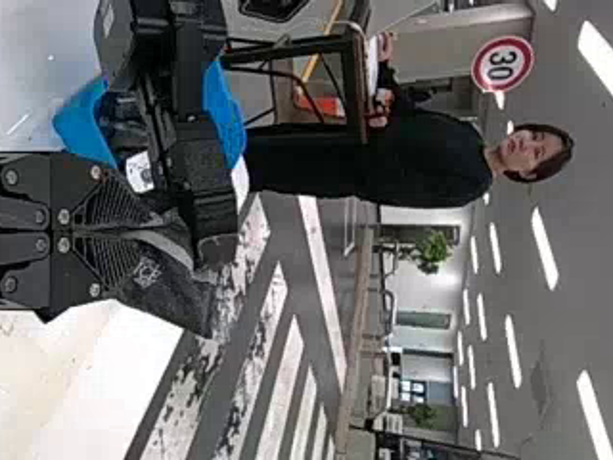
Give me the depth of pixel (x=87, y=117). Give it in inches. About 17 in.
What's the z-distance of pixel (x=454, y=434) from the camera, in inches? About 395 in.
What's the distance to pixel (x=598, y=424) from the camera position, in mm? About 3923 mm.
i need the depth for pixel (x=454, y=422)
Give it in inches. About 399 in.
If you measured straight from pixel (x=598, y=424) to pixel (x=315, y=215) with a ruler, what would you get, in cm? About 331 cm.
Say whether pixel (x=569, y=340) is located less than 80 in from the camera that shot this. No.
